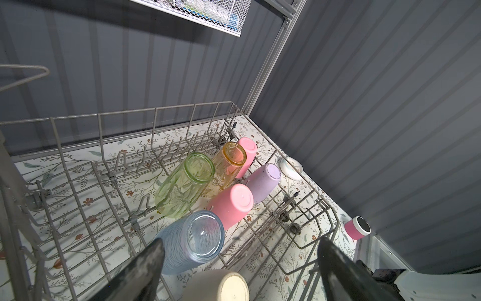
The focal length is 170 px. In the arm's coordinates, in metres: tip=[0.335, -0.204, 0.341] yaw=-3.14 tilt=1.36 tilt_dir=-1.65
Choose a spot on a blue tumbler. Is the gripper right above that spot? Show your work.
Blue tumbler: at (193, 237)
Where the gripper would land: below the picture
Offset right in the picture ≈ -0.008 m
Offset up in the picture ≈ 0.068 m
Picture right, in the arm's axes = (cos(yaw), sin(yaw)) = (cos(-3.14), sin(-3.14)) = (-1.000, -0.002)
Picture up, in the arm's axes = (-sin(yaw), cos(yaw)) = (0.002, -1.000)
Move = offset right * picture right + offset up * picture up = -0.008 * (-1.000, -0.002) + 0.068 * (0.002, -1.000) = (0.008, -0.068) m
New position = tip + move = (0.335, -0.204) + (0.008, -0.068) = (0.343, -0.272) m
Length of the move = sqrt(0.008^2 + (-0.068)^2) = 0.068 m
Lined up (within 0.02 m)? 0.068 >= 0.02, so no
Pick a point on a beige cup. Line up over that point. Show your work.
Beige cup: at (214, 284)
Where the gripper would land: below the picture
Offset right in the picture ≈ 0.039 m
Offset up in the picture ≈ 0.032 m
Picture right, in the arm's axes = (cos(yaw), sin(yaw)) = (cos(-3.14), sin(-3.14)) = (-1.000, -0.002)
Picture up, in the arm's axes = (-sin(yaw), cos(yaw)) = (0.002, -1.000)
Move = offset right * picture right + offset up * picture up = 0.039 * (-1.000, -0.002) + 0.032 * (0.002, -1.000) = (-0.039, -0.032) m
New position = tip + move = (0.335, -0.204) + (-0.039, -0.032) = (0.296, -0.236) m
Length of the move = sqrt((-0.039)^2 + (-0.032)^2) = 0.050 m
Lined up to begin with (within 0.02 m)? 0.050 >= 0.02, so no
